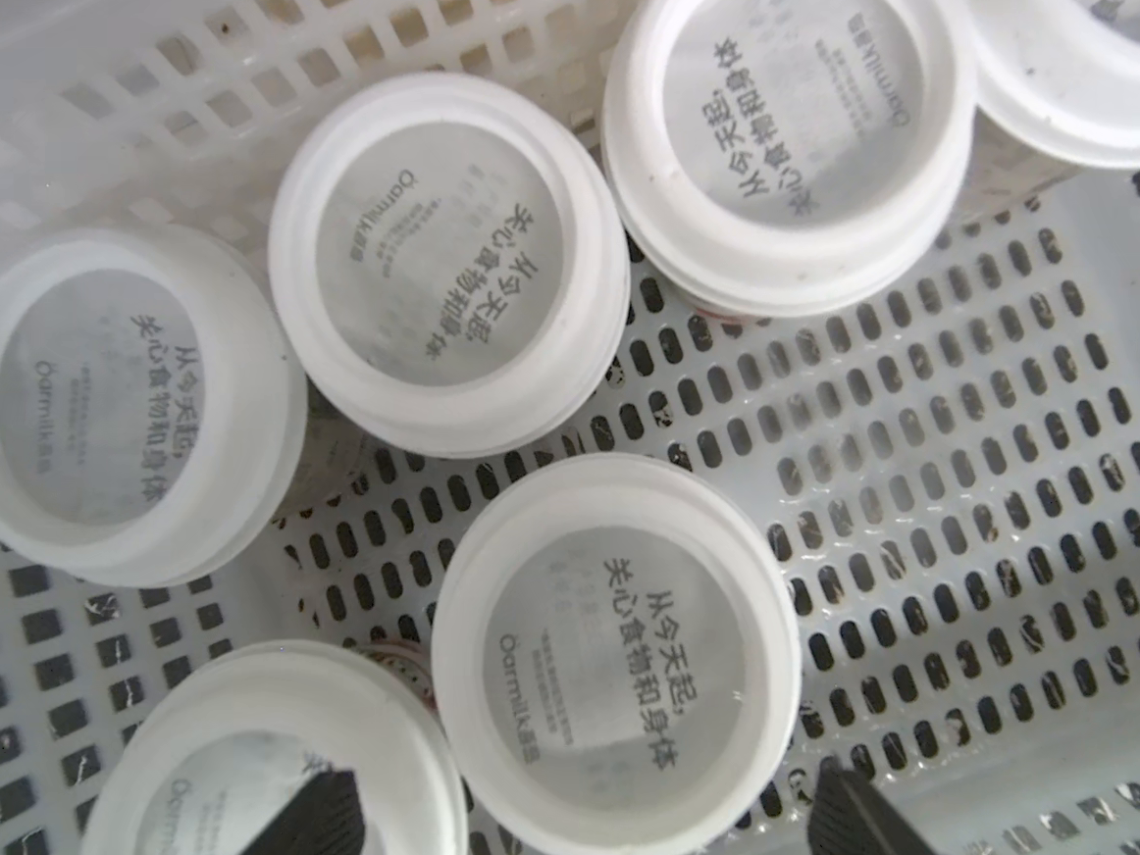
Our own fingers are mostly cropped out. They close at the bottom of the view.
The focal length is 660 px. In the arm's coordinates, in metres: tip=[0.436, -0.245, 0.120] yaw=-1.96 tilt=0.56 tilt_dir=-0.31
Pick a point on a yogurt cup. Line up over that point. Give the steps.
Yogurt cup: at (613, 626)
Where the gripper would land: (598, 741)
Gap right in the picture ≈ 0.003 m
Gap up in the picture ≈ 0.020 m
Picture right, in the arm's axes = (cos(yaw), sin(yaw)) = (cos(-1.96), sin(-1.96)) = (-0.379, -0.925)
Picture up, in the arm's axes = (-sin(yaw), cos(yaw)) = (0.925, -0.379)
Move = gap right · picture right + gap up · picture up = 0.003 · (-0.379, -0.925) + 0.020 · (0.925, -0.379) = (0.017, -0.010) m
Goal = tip + move = (0.436, -0.245) + (0.017, -0.010) = (0.453, -0.255) m
Length of the move = √(0.017² + (-0.010)²) = 0.01972 m
Lined up before moving (within 0.02 m)? 0.01972 < 0.02, so yes
